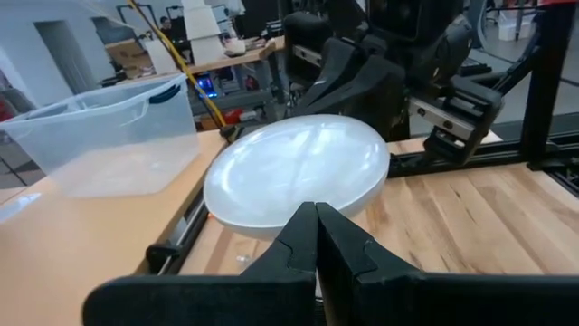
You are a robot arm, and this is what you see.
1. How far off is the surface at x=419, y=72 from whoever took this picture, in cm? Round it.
21
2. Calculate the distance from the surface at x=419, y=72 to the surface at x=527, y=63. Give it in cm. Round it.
49
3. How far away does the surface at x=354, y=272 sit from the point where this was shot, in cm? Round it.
6
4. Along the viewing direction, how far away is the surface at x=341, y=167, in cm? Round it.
14
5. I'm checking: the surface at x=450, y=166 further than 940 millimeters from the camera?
no
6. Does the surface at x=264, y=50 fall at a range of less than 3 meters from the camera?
yes
